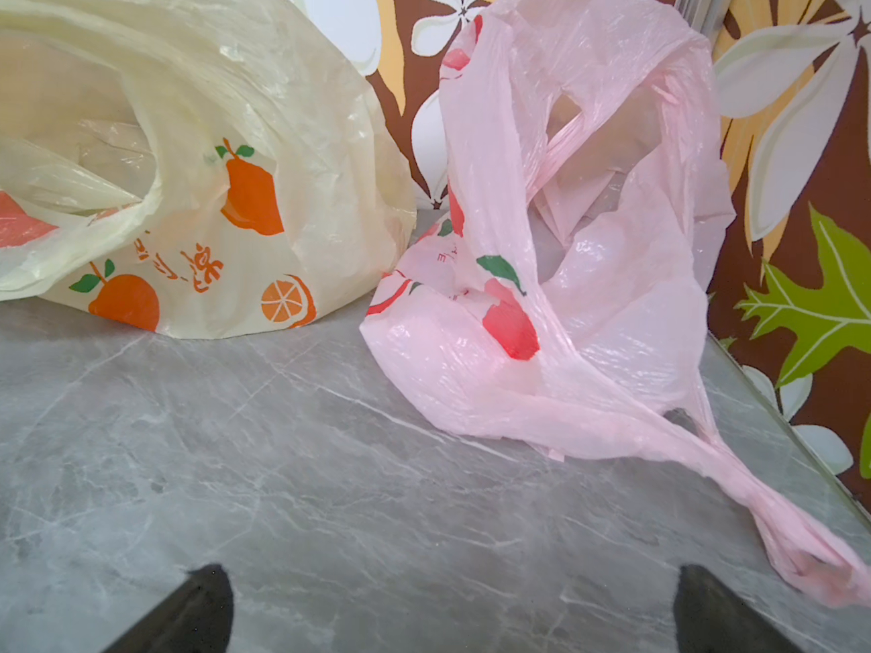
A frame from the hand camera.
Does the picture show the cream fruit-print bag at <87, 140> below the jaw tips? no
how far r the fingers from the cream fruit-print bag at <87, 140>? 44.7 centimetres
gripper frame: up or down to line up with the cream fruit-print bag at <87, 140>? up
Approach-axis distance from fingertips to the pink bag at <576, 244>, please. 24.9 centimetres
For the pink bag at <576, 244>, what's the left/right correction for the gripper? right by 8.7 centimetres
